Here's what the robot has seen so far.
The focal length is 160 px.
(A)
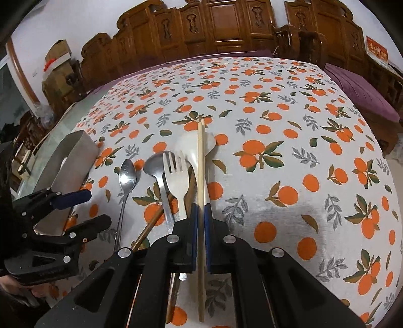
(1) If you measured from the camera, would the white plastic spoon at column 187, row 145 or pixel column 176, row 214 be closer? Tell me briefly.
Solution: Pixel column 176, row 214, it seems.
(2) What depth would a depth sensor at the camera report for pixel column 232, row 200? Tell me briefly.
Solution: About 0.149 m from the camera.
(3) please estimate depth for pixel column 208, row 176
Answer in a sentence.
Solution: It's 0.172 m away.
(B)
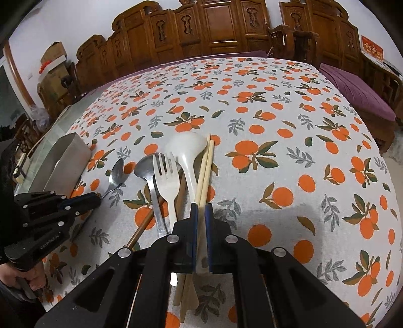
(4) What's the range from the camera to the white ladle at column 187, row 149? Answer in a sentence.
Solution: The depth is 0.167 m.
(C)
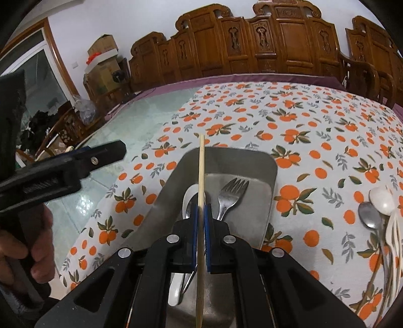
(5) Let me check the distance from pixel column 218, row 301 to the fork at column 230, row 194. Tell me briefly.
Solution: Looks like 0.132 m.
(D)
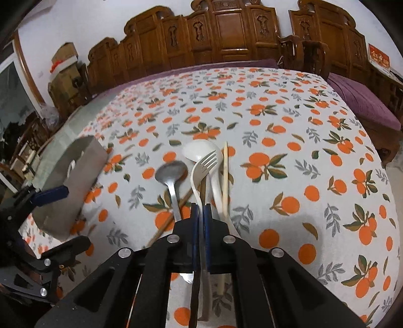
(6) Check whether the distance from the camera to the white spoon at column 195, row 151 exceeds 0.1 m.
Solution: yes
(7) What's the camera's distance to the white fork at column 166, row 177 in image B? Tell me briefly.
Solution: Looks like 0.158 m.
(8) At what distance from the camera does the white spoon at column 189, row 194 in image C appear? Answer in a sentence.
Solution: It's roughly 0.201 m from the lens.
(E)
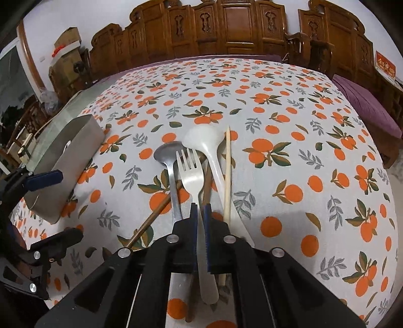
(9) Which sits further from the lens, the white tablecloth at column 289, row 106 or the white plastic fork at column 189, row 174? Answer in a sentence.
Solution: The white tablecloth is further.
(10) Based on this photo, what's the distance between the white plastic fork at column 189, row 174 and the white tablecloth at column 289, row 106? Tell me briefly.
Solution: Roughly 0.219 m.
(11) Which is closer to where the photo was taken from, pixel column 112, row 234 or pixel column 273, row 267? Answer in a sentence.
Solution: It looks like pixel column 273, row 267 is nearer.
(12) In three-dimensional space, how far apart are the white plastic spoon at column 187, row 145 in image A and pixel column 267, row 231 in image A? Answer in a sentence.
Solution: It's about 0.126 m.
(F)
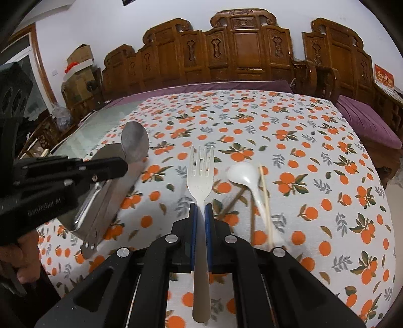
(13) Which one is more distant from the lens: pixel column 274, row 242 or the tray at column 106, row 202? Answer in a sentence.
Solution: The tray at column 106, row 202 is the farther one.
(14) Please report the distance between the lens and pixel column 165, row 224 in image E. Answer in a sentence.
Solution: The camera is 0.144 m from pixel column 165, row 224 in image E.
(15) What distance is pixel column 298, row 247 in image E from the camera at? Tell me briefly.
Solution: Depth: 0.107 m.
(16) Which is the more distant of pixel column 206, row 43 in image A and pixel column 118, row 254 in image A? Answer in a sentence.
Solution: Pixel column 206, row 43 in image A, it's more distant.
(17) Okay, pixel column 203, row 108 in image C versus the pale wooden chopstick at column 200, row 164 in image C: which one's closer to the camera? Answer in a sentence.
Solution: It looks like the pale wooden chopstick at column 200, row 164 in image C is nearer.
